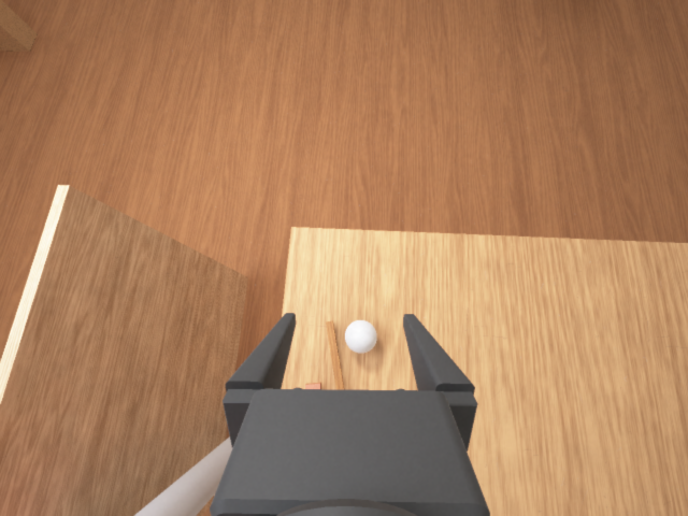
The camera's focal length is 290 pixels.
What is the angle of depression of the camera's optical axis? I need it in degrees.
76°
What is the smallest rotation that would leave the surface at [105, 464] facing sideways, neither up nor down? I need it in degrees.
0°
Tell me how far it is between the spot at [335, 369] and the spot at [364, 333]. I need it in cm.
9 cm
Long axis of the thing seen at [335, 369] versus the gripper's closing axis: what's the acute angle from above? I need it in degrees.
79°
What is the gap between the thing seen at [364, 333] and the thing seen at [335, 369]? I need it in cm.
2 cm
